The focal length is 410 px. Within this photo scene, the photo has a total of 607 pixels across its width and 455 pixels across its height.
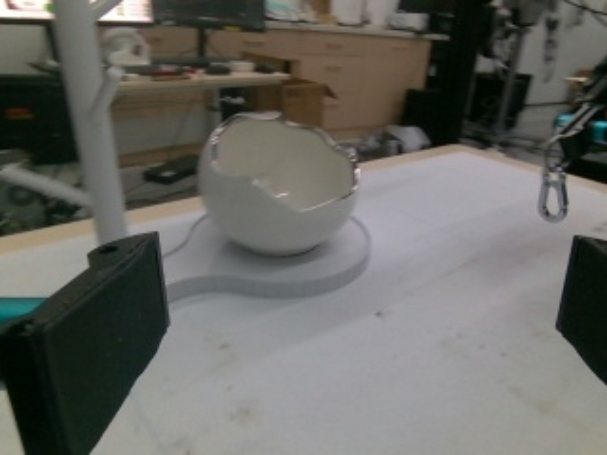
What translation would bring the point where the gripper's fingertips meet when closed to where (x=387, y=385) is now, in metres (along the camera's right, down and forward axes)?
(0.037, 0.089, 0.135)

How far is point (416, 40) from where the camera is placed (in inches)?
125.10

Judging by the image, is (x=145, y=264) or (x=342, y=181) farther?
(x=342, y=181)

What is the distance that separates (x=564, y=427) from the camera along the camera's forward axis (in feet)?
0.737

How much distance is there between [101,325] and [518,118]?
15.044ft

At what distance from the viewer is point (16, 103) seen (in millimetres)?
2132

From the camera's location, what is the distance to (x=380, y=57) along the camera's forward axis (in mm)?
3055

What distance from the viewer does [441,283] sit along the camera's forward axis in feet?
1.152

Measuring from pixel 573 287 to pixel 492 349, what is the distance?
21.5 cm

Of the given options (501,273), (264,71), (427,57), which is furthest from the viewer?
(427,57)

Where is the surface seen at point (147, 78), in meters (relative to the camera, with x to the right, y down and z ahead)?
(-0.501, -0.478, 1.338)

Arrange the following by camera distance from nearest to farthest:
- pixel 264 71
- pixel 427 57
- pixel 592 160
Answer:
pixel 264 71 < pixel 592 160 < pixel 427 57

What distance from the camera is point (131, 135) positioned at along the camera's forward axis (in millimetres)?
1799

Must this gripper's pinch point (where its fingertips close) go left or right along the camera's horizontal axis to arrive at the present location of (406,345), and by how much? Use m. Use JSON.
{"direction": "right", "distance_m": 0.056}

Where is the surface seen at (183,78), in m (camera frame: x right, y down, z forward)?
(-0.406, -0.504, 1.408)

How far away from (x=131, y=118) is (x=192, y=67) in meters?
0.381

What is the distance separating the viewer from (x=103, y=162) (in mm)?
260

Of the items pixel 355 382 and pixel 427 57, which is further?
pixel 427 57

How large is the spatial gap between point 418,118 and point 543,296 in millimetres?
2912

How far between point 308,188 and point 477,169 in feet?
1.265

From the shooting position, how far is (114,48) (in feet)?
5.063

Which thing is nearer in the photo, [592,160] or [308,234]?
[308,234]

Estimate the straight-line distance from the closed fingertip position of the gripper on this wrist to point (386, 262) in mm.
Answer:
272

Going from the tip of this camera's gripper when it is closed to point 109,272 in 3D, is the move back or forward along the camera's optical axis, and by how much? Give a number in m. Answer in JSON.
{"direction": "back", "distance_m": 0.040}

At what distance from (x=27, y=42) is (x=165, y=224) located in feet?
7.869

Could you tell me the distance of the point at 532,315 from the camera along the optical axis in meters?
0.315

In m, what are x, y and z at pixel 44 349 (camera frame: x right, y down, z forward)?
(-0.034, 0.016, 0.055)
